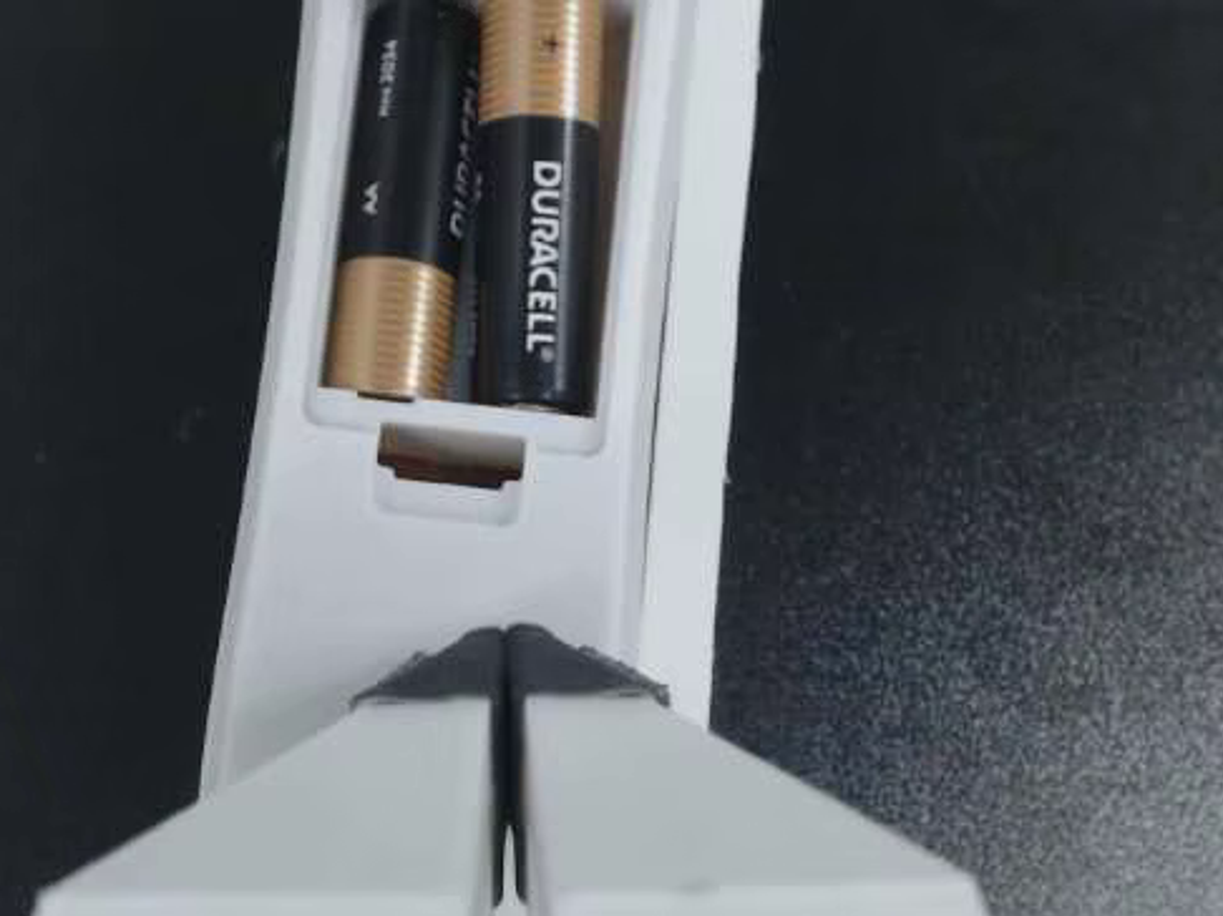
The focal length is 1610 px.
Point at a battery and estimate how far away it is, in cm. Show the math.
Location: (413, 187)
Edge pixels: (347, 190), (475, 205)
Size in the image = √((475 − 347)² + (205 − 190)²) = 129 px
True size ≈ 1.5 cm
Distance = focal length × true size / size in the image = 1610 × 1.5 / 129 = 18.7 cm
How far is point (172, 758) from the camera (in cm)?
19.7
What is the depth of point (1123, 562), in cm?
20.3
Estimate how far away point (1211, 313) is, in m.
0.207
